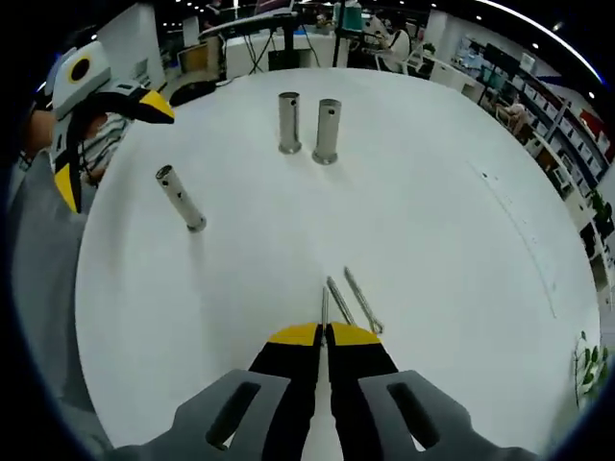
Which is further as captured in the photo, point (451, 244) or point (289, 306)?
point (451, 244)

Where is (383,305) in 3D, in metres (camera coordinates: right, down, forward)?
(0.046, 0.050, 0.131)

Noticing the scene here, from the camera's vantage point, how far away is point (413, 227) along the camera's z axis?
6.56 inches

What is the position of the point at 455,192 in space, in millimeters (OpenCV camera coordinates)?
(163, -50, 198)

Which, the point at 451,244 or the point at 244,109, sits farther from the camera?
the point at 244,109

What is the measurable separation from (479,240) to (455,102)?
1.912 ft

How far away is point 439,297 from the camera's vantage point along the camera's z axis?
0.444ft

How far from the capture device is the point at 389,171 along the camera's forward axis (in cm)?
20.2

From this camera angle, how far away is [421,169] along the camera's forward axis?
0.21m

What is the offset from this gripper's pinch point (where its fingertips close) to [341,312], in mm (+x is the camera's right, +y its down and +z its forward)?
(12, -10, 2)

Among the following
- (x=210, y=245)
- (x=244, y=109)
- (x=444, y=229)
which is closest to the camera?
(x=210, y=245)

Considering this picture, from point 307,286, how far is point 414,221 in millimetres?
111

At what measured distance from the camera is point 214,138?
8.52 inches

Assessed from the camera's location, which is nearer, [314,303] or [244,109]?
[314,303]

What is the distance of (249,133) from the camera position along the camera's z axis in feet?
0.73

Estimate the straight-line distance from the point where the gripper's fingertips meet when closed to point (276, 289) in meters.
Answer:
0.04

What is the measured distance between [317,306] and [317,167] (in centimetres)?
13.2

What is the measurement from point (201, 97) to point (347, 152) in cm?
35.2

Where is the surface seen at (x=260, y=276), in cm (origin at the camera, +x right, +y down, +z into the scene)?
(-3.9, 2.9, 13.6)

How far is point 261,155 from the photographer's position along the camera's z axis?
20.0 cm

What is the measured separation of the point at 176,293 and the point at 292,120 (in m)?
0.18

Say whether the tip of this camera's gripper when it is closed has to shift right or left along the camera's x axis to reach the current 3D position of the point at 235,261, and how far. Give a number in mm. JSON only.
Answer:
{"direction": "left", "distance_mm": 63}

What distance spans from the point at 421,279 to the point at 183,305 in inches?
7.13

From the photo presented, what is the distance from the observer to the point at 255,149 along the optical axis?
0.673 ft

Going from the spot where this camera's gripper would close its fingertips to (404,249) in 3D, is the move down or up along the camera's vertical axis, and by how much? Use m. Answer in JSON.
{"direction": "up", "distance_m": 0.050}

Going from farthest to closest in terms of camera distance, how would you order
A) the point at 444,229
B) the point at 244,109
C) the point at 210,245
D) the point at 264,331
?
the point at 244,109, the point at 444,229, the point at 210,245, the point at 264,331

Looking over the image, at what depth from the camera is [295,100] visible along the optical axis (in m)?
0.15
